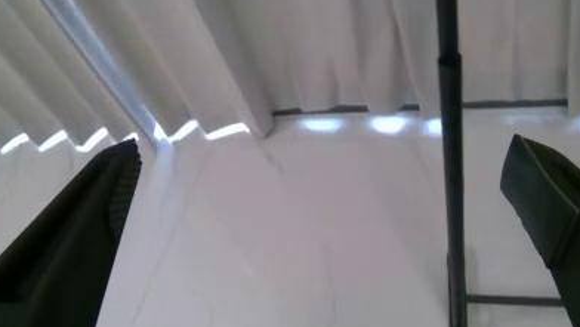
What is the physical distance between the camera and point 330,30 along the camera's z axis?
1343mm

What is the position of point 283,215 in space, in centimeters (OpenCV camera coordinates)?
(-1.9, 14.6, 135.7)

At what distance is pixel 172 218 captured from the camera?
145.6 cm

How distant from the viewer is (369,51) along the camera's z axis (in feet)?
4.464

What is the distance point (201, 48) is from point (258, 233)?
1.796ft

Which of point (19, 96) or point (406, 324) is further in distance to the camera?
point (19, 96)

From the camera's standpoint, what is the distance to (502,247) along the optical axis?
1.134 metres

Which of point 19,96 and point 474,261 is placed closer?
point 474,261

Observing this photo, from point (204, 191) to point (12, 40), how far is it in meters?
0.784

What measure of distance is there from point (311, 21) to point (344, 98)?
280mm

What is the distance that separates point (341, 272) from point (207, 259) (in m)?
0.376

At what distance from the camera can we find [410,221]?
1241 millimetres

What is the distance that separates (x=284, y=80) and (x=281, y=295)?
0.663 meters

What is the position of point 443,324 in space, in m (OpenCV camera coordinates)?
(0.336, 0.354, 1.058)

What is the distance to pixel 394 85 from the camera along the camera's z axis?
141.1 centimetres

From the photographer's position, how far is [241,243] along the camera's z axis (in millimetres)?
1331

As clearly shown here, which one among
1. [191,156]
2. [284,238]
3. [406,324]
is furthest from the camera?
[191,156]

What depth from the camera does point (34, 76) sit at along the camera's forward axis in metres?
1.612

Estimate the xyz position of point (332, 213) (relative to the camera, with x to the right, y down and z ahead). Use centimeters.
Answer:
(11.5, 13.8, 131.9)

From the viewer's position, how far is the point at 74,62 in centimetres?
149.8

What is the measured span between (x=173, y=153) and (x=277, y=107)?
0.387m

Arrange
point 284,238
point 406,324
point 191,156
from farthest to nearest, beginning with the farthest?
point 191,156
point 284,238
point 406,324
